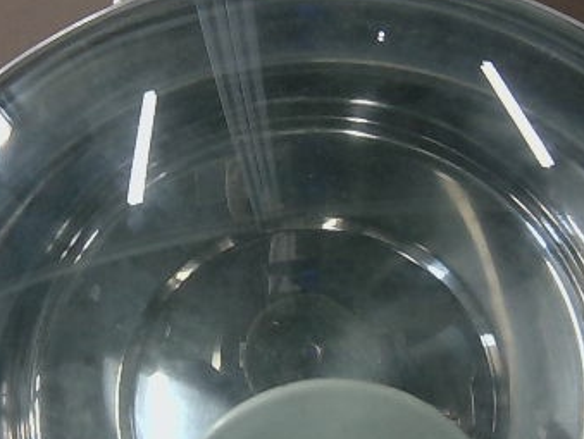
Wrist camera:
Judging by eye, point x=328, y=302 is twenty-five centimetres from the camera.
The depth of point x=204, y=86 is twenty-one centimetres.
From point x=483, y=420 to point x=204, y=86 it is fourteen centimetres.
Taking depth into account, point x=565, y=111 and point x=136, y=133 are eleven centimetres apart.
The estimated depth of point x=136, y=133 from the camera is twenty-one centimetres.
In camera coordinates, point x=16, y=219 has a depth of twenty-one centimetres.
The segment joining point x=328, y=302 and point x=16, y=219 has a length of ten centimetres.
In this image, the depth of point x=483, y=420 is roughly twenty-five centimetres.
